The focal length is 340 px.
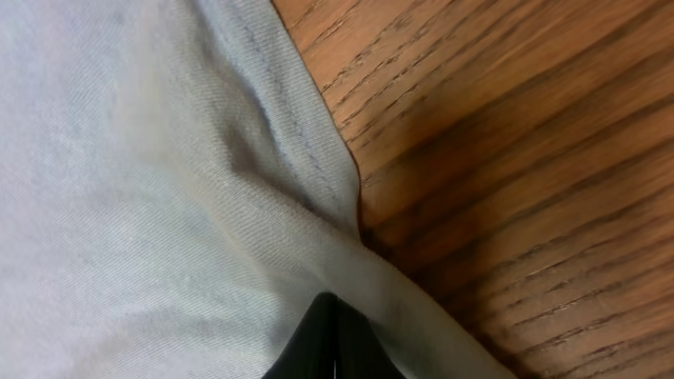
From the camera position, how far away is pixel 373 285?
0.087m

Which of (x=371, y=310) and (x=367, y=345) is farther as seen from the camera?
(x=371, y=310)

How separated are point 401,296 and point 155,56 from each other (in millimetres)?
92

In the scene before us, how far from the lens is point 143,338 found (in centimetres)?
11.3

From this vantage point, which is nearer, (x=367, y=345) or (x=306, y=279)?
(x=367, y=345)

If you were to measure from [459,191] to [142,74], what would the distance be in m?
0.092

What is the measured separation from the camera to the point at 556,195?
7.9 cm

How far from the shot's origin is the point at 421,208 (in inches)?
3.43

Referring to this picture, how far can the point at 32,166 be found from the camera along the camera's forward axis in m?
0.113

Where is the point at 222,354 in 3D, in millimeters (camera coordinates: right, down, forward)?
(-35, 52, 105)

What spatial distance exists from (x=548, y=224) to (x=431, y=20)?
0.182ft

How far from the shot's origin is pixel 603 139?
75 millimetres

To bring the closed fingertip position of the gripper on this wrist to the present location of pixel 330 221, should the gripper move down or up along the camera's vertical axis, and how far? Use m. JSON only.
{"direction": "up", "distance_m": 0.026}

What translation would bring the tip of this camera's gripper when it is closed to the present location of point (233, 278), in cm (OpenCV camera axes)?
(-2.9, -0.9, 0.4)

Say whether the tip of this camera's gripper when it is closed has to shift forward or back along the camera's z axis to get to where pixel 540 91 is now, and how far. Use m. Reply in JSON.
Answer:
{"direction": "back", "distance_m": 0.019}

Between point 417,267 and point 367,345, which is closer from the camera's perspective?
point 367,345

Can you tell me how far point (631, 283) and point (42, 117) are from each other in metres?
0.171

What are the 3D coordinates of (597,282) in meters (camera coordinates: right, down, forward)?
(0.063, 0.022, 0.080)

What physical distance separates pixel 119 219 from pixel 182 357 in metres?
0.049

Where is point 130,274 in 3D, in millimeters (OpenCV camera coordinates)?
(-66, 28, 109)

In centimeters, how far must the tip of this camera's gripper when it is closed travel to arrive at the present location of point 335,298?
0.9

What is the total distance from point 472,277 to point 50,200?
13.4cm

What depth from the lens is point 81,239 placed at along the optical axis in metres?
0.112

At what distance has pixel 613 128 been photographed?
74mm

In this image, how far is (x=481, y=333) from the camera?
8.9 centimetres
